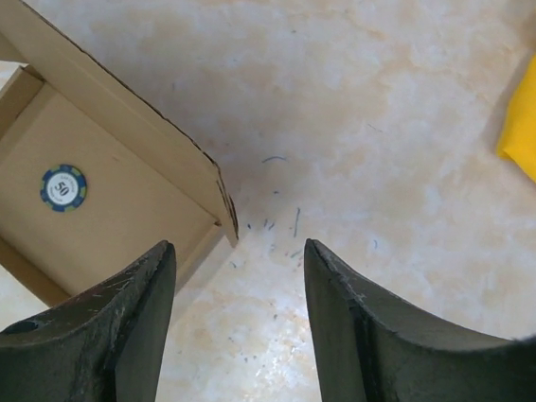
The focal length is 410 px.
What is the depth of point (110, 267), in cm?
34.2
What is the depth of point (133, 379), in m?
0.091
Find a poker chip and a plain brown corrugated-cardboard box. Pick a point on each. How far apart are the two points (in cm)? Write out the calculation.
Poker chip: at (64, 188), depth ≈ 34.5 cm
Plain brown corrugated-cardboard box: at (64, 117), depth ≈ 34.8 cm
Difference in the image plane ≈ 6.1 cm
Depth difference = 34.8 − 34.5 = 0.3 cm
Straight-line distance = √(difference in the image plane² + depth difference²) = √(6.1² + 0.3²) = 6.1 cm
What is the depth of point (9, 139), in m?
0.349
